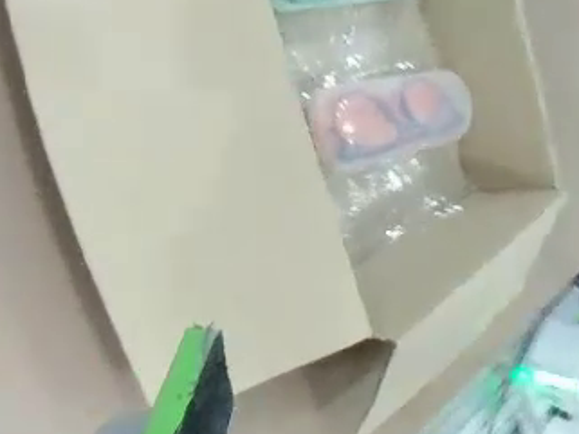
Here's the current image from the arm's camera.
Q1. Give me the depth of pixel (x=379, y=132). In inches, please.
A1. I'd estimate 18.8 inches.

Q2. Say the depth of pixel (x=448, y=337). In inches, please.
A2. Roughly 17.6 inches.

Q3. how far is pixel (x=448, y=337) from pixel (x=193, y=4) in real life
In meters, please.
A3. I get 0.284 meters.

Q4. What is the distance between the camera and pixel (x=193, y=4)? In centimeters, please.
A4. Its depth is about 31.1 centimeters.

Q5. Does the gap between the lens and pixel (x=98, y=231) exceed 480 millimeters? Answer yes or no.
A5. No

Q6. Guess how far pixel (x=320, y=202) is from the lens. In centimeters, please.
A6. Its depth is about 34.5 centimeters.

